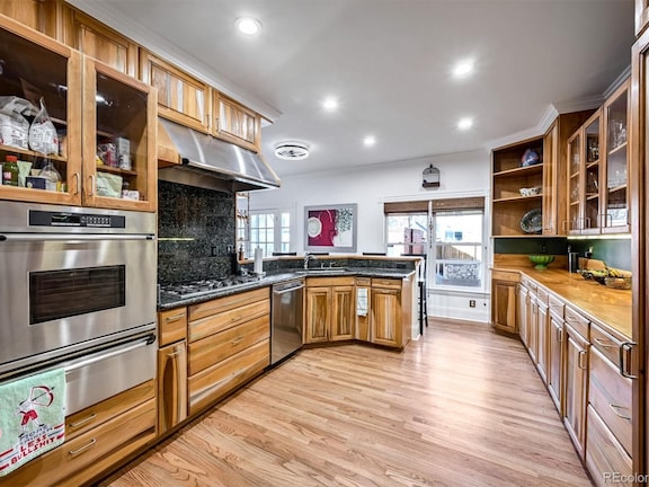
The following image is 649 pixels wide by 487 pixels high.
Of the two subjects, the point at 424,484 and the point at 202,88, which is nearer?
the point at 424,484

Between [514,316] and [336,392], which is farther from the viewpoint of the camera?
[514,316]

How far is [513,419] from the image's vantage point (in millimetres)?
2222

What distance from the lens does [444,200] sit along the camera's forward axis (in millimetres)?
5211

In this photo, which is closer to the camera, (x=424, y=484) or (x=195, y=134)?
(x=424, y=484)

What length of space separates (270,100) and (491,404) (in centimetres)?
346

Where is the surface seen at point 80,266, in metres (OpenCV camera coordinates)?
(-1.25, 0.12, 1.47)

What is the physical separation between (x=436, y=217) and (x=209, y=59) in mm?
4322

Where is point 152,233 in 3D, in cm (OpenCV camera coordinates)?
(-109, -6, 183)

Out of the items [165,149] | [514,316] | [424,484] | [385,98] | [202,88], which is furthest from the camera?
[514,316]

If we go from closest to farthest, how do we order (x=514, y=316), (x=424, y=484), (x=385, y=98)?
(x=424, y=484) → (x=385, y=98) → (x=514, y=316)

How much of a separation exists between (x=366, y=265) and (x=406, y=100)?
6.98 ft

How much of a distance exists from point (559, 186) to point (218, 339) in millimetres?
4047

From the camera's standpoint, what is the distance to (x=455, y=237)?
17.2 ft

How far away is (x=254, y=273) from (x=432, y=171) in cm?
367

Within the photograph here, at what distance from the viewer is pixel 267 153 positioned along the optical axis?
508 cm

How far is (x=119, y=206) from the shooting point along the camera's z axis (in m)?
1.66

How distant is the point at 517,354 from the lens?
3.50m

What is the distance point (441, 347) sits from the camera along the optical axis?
369 cm

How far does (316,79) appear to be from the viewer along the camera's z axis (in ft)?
8.80

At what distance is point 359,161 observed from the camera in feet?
18.6

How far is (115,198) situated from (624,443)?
9.04 ft

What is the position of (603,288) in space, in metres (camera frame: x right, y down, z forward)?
(2.37, 0.38, 2.59)
